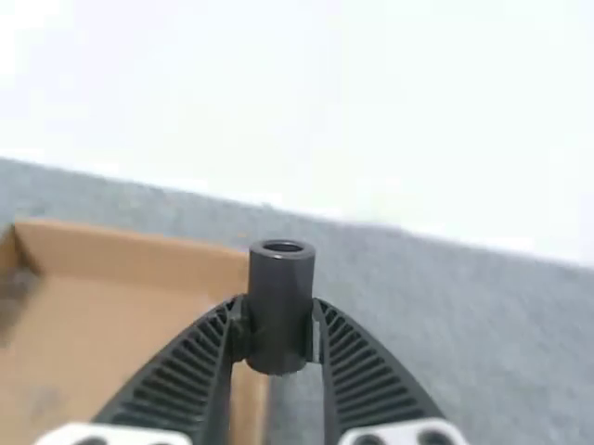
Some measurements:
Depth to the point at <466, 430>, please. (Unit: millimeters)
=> 246 mm.
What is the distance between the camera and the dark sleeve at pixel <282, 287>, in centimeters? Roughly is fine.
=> 11 cm.
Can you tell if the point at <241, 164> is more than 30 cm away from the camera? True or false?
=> True.
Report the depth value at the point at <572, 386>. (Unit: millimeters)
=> 292 mm.
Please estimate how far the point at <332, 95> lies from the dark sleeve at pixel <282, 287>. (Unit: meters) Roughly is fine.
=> 0.28 m.
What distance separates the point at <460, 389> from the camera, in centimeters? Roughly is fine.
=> 27 cm.
